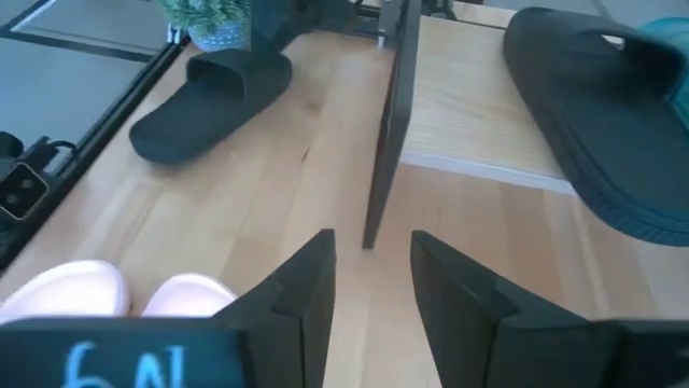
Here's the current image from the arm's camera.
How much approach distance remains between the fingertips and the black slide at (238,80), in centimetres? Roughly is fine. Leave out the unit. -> 38
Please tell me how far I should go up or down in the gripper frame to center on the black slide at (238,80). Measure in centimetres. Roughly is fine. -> 3 up
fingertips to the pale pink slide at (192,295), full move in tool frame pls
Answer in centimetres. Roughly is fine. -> 14 to the left, then 12 down, then 14 forward
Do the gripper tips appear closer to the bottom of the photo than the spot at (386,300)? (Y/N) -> N
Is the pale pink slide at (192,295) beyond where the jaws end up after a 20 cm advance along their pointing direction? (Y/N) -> N
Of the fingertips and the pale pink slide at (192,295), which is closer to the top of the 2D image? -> the fingertips
